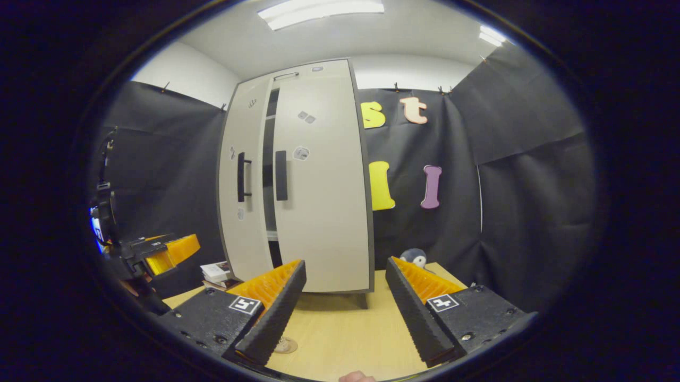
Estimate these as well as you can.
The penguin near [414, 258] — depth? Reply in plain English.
In camera coordinates, the penguin near [414, 258] has a depth of 54.0 cm.

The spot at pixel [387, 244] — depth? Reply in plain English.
In camera coordinates, the spot at pixel [387, 244] has a depth of 94.1 cm.

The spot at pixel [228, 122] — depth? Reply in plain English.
In camera coordinates, the spot at pixel [228, 122] has a depth of 49.2 cm.

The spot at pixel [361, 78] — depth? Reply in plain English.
In camera coordinates, the spot at pixel [361, 78] has a depth of 102.5 cm.

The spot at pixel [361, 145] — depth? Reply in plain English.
In camera coordinates, the spot at pixel [361, 145] has a depth of 44.3 cm.

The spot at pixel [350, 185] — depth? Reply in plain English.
In camera coordinates, the spot at pixel [350, 185] has a depth of 44.3 cm.

